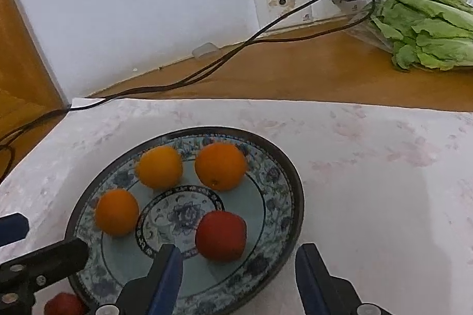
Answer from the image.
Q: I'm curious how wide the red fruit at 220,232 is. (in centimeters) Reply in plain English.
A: To fit around the red fruit at 220,232, the fingers should spread 2.9 cm.
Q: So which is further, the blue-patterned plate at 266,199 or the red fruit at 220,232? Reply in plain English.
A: Comparing how far the blue-patterned plate at 266,199 and the red fruit at 220,232 are from the camera, the farther is the blue-patterned plate.
